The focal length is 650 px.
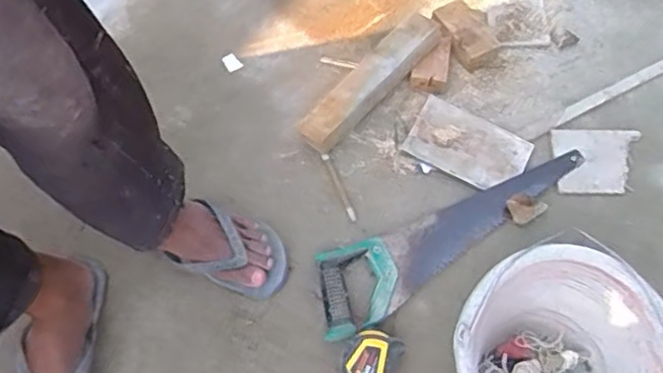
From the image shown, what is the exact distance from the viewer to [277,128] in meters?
0.98

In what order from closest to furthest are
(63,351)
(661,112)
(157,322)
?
(63,351)
(157,322)
(661,112)

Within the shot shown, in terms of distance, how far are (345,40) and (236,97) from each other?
0.20 metres

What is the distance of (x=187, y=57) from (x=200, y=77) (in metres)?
0.04

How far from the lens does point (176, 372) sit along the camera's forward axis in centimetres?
83.4

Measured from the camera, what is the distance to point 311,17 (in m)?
1.09

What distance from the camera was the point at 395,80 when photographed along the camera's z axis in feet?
3.16

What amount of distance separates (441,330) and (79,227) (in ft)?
1.75

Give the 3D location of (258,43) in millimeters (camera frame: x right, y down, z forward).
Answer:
(-117, -229, 1046)

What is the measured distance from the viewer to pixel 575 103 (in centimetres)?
100.5

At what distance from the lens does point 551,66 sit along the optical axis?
103.3 cm

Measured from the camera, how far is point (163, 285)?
0.89 m

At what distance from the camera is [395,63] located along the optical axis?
3.137ft

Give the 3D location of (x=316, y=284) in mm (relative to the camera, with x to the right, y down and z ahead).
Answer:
(-20, 132, 877)

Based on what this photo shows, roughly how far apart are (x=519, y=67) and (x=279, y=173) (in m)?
0.42

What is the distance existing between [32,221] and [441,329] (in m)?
0.59

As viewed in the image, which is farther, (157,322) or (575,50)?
(575,50)

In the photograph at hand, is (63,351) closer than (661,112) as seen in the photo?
Yes

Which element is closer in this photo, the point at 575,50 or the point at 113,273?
the point at 113,273

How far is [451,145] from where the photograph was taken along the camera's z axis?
0.96 meters

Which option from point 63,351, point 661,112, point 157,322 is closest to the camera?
point 63,351

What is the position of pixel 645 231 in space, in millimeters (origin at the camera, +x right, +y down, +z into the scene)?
(439, 62, 912)

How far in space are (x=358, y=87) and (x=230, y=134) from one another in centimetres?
20.5
